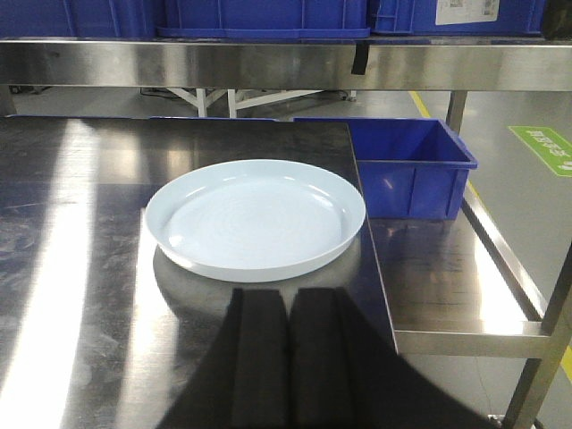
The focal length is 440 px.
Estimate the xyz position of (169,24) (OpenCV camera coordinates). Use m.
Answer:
(-0.196, -0.293, 0.744)

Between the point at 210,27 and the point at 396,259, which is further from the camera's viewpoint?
the point at 396,259

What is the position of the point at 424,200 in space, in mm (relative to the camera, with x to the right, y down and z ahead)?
(357, 3, 1152)

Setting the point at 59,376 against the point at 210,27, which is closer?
the point at 59,376

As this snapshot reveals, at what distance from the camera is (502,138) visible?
2.446 m

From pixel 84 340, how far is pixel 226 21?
60.6 centimetres

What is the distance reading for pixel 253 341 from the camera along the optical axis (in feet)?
0.297

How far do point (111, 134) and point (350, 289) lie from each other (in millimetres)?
412

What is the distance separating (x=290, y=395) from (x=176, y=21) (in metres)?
0.763

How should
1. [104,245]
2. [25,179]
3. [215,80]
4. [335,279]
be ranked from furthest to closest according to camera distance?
1. [215,80]
2. [25,179]
3. [104,245]
4. [335,279]

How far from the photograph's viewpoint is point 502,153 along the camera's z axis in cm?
227.2

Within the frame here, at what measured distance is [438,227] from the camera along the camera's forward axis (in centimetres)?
115.4

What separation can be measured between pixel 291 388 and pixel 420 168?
1083 millimetres

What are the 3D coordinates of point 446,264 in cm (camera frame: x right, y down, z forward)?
(36.5, 15.0, 101.7)

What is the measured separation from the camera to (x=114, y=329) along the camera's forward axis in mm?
279

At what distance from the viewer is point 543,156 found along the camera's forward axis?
220.8cm

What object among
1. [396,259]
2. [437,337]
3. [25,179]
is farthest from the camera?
[396,259]

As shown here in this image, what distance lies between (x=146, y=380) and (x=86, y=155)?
351mm

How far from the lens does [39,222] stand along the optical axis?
0.390 m

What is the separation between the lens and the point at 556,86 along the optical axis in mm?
572

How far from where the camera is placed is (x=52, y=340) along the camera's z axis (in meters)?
0.271

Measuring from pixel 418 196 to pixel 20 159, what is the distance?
2.971 feet

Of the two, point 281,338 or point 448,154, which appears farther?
point 448,154
